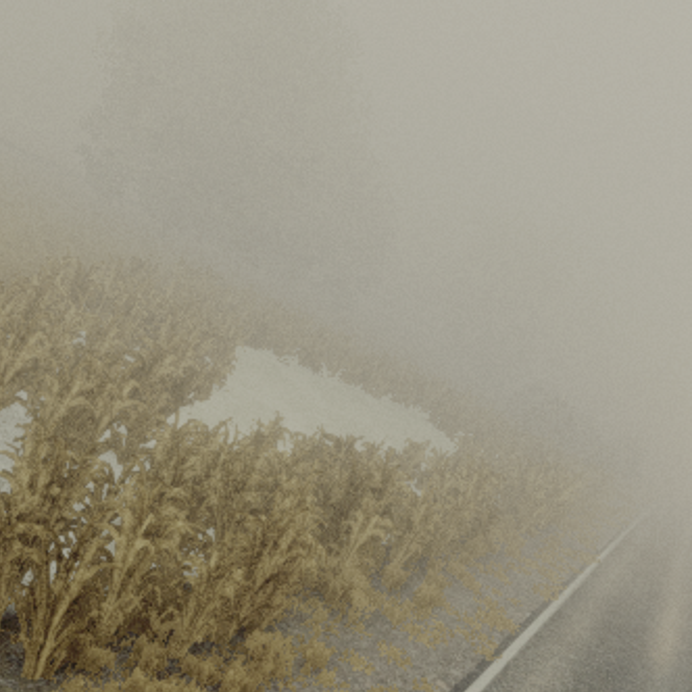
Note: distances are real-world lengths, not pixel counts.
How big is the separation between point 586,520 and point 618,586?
8.76 m

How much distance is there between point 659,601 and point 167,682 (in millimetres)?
17416

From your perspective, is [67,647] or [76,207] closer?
[67,647]

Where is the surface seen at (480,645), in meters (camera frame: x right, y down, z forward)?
(2.34, 5.21, 10.69)

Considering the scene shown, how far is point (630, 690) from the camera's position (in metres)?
11.1

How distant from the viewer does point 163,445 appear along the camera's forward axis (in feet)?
34.5

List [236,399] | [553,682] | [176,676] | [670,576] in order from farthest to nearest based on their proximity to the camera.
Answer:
[670,576], [236,399], [553,682], [176,676]

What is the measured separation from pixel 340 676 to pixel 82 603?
3.29 meters

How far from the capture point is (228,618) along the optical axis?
7629mm

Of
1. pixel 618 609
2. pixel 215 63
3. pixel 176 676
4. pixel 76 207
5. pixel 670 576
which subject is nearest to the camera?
pixel 176 676

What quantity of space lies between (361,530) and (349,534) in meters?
0.21

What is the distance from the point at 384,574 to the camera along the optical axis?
38.3 ft

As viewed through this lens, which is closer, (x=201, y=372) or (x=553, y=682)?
(x=553, y=682)

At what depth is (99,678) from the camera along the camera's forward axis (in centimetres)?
622

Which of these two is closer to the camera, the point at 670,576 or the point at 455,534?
the point at 455,534

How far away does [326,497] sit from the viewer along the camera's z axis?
11966 mm

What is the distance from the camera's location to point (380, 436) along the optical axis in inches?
1068

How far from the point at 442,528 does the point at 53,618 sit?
9.83 m

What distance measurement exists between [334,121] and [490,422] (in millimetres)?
26893

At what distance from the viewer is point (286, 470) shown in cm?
1154
